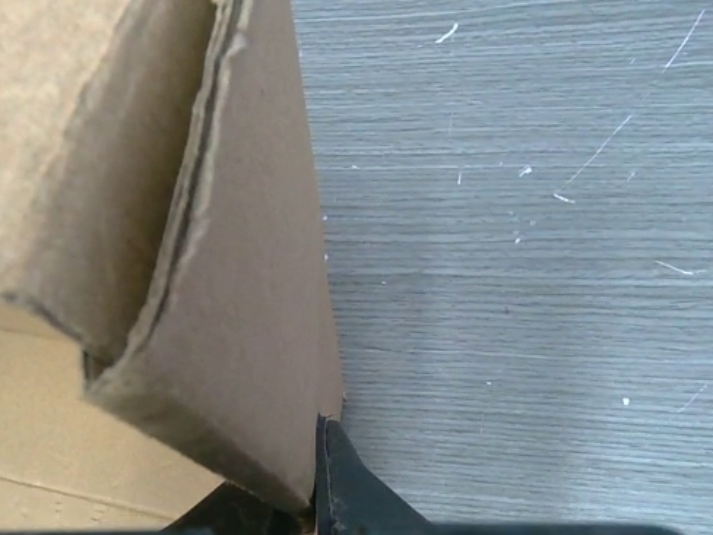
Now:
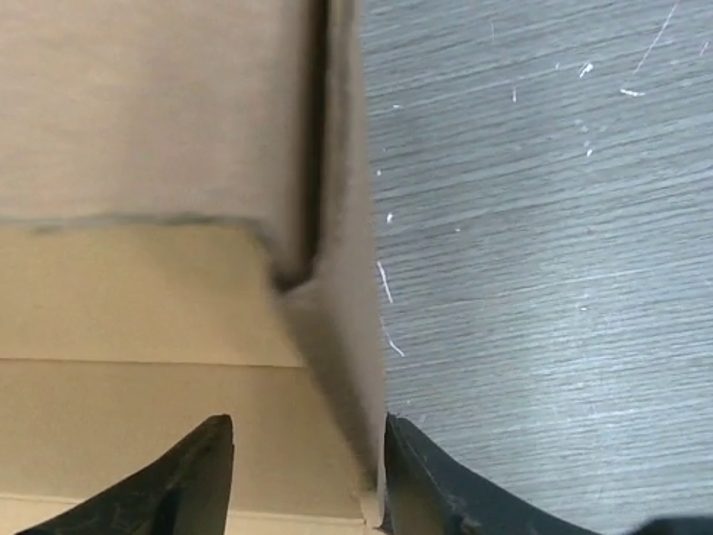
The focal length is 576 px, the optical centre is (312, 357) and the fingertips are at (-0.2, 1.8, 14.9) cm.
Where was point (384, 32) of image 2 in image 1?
[357, 108]
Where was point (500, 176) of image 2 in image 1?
[433, 243]
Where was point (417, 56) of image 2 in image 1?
[381, 131]
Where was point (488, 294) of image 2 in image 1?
[399, 348]
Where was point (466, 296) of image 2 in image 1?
[378, 345]
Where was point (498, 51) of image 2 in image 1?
[452, 142]
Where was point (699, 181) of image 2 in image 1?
[615, 287]
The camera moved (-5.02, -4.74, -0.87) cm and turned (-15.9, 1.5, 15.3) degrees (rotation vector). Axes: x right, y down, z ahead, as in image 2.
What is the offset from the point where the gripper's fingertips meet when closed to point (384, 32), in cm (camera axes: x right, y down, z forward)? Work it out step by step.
In image 1: (357, 108)
Lens distortion: small
With the camera's turn undone = (357, 108) rotated by (15.9, -1.5, -15.3) degrees = (245, -114)
Disparity in y = -114 - 32 = -146 px
Pixels from centre = -114 - 357 = -471 px
Depth = (focal length * move down - pixels from centre * move ahead) / disparity = (576 * (-4.74) - (-471) * (-0.87)) / (-146) = (-2730.24 - 409.77) / (-146) = -3140.01 / (-146) = 21.5 cm
Right of the camera ~ 2.7 cm
Down from the camera ~ -12.3 cm
From the fingertips = (right, down, depth) - fingertips = (2.7, -12.3, 21.5) - (-0.2, 1.8, 14.9) = (2.9, -14.1, 6.6) cm
Would the fingertips close on that exact spot? no
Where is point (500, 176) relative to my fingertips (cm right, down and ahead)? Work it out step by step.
In image 1: (433, 243)
Lens distortion: small
With the camera's turn undone = (433, 243) rotated by (15.9, -1.5, -15.3) degrees = (369, 35)
Disparity in y = 35 - 176 = -141 px
Pixels from centre = 35 - 357 = -322 px
Depth = (focal length * move down - pixels from centre * move ahead) / disparity = (576 * (-4.74) - (-322) * (-0.87)) / (-141) = (-2730.24 - 280.14) / (-141) = -3010.38 / (-141) = 21.4 cm
Right of the camera = (x - centre x) * depth / focal length = (500 - 312) * 21.4 / 576 = 7.0 cm
Down from the camera = (y - centre y) * depth / focal length = (176 - 357) * 21.4 / 576 = -6.7 cm
From the fingertips = (right, down, depth) - fingertips = (7.0, -6.7, 21.4) - (-0.2, 1.8, 14.9) = (7.2, -8.5, 6.5) cm
Would the fingertips close on that exact spot? no
